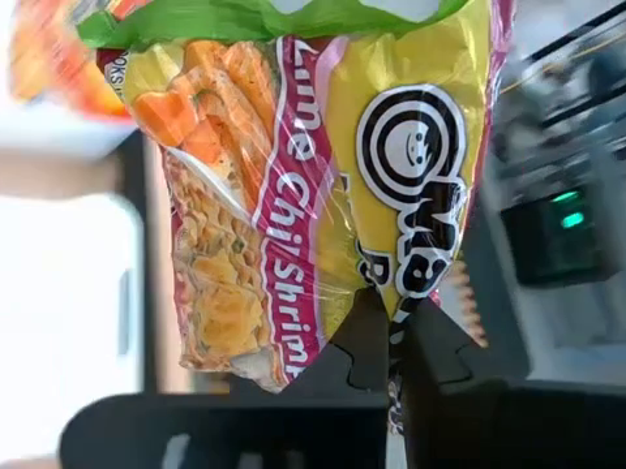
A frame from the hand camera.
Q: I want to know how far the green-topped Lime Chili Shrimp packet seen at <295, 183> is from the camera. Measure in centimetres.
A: The distance from the camera to the green-topped Lime Chili Shrimp packet seen at <295, 183> is 10.1 centimetres.
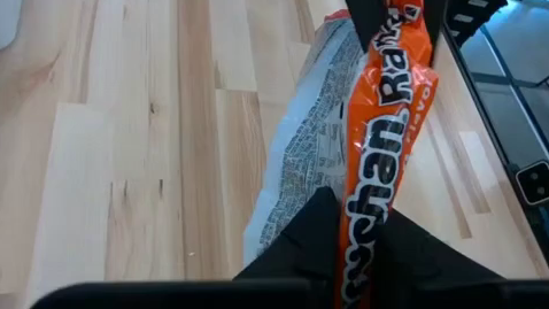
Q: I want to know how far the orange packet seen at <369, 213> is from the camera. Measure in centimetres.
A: The distance from the camera to the orange packet seen at <369, 213> is 7.8 centimetres.
